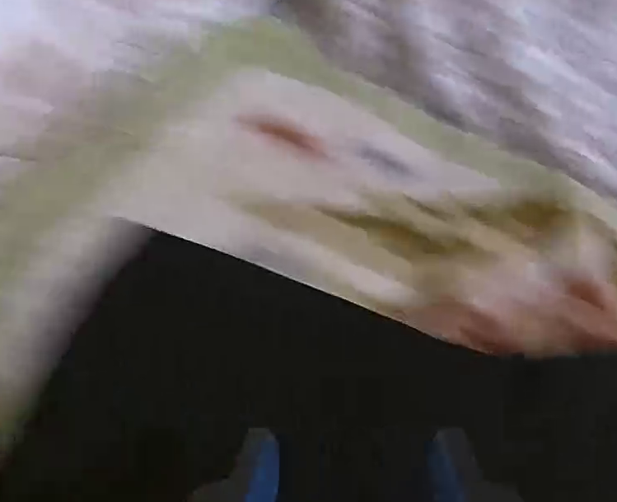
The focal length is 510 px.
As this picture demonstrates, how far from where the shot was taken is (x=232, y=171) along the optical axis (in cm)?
27.7

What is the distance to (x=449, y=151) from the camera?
1.415ft

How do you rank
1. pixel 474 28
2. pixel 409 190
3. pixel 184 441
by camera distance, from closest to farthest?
pixel 184 441 < pixel 409 190 < pixel 474 28

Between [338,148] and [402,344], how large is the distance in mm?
171

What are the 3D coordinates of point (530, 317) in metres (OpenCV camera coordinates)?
(0.138, 0.040, 0.294)

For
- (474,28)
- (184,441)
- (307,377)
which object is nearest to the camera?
(184,441)

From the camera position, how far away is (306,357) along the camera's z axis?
204 millimetres

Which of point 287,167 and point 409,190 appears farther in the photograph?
point 409,190

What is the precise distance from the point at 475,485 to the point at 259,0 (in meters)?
0.464

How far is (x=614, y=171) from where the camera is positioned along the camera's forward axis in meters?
0.487

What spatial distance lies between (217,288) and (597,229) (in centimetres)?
35.4

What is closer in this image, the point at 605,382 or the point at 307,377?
the point at 307,377

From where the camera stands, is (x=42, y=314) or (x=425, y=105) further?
(x=425, y=105)

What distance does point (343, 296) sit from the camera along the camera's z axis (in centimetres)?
24.6

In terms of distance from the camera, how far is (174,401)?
17.1cm

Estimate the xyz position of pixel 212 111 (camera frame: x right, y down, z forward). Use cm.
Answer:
(-6.0, -8.8, 30.7)

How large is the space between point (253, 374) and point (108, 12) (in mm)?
221

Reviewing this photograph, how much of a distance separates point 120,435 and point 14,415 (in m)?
0.039

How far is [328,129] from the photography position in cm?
36.3

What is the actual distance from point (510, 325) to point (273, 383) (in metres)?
0.166

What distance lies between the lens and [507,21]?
443 mm

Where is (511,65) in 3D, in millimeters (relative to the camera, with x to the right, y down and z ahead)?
(200, -192, 459)

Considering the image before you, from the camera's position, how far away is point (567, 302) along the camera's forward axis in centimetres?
31.1
